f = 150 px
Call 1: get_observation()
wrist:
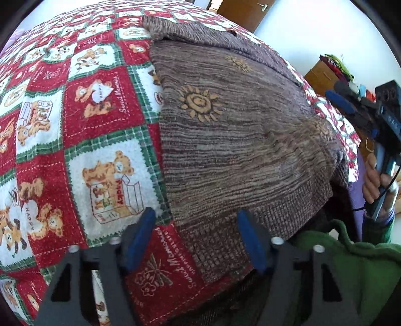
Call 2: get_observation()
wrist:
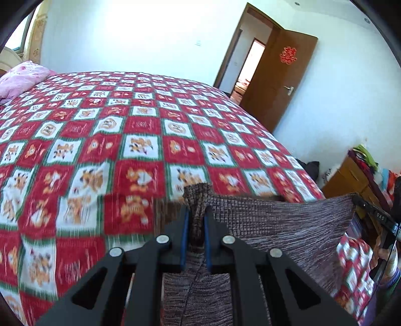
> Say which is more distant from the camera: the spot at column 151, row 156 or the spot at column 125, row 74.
the spot at column 125, row 74
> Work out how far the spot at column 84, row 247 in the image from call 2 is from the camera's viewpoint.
around 13.9 cm
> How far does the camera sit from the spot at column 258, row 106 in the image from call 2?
around 222.2 cm
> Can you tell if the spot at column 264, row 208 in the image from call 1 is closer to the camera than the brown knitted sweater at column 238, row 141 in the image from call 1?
yes
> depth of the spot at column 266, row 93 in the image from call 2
around 203.8 cm
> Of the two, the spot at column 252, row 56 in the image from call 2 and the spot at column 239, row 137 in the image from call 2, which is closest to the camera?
the spot at column 239, row 137 in the image from call 2
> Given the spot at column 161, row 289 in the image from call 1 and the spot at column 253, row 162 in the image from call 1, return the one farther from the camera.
the spot at column 253, row 162 in the image from call 1
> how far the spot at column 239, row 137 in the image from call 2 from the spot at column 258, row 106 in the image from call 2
around 215.0 cm
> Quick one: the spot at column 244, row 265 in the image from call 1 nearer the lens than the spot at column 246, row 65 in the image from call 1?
yes
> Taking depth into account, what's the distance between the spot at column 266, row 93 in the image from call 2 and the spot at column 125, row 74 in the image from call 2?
around 208.8 cm
